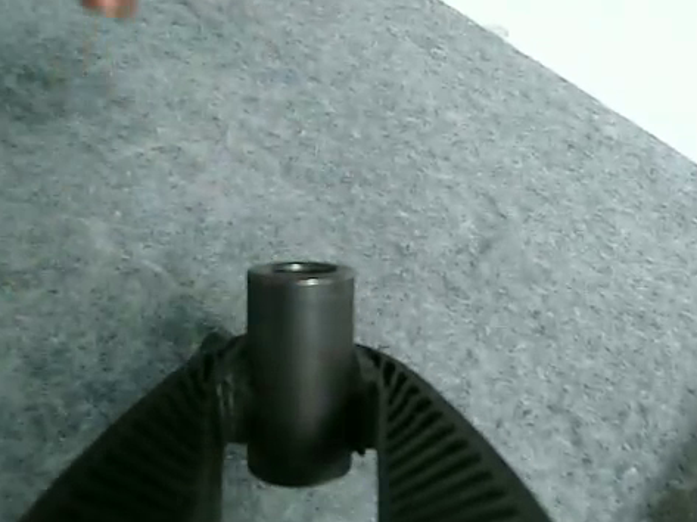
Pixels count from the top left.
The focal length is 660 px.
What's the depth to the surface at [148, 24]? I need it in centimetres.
Somewhere near 31.8 cm.
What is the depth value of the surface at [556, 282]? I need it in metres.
The surface at [556, 282] sits about 0.290 m away.
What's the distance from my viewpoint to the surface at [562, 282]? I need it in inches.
It's roughly 11.5 in from the lens.
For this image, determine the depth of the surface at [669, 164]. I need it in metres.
It's roughly 0.393 m from the lens.
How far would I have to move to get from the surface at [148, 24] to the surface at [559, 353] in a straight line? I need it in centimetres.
Straight line: 24.1 cm.
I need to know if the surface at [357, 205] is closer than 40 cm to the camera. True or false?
true
